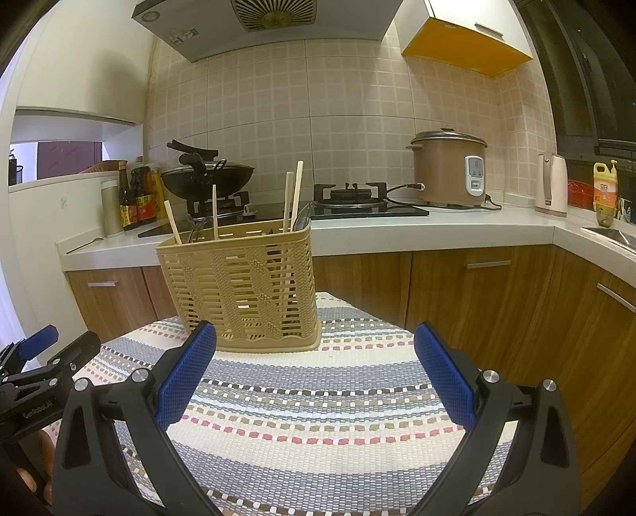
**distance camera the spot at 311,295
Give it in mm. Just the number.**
265

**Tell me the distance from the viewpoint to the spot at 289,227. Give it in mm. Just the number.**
271

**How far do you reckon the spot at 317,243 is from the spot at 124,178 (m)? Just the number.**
0.838

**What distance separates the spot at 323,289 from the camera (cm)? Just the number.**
47.9

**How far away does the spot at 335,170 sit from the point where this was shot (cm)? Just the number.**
96.5

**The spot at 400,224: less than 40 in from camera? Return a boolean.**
true

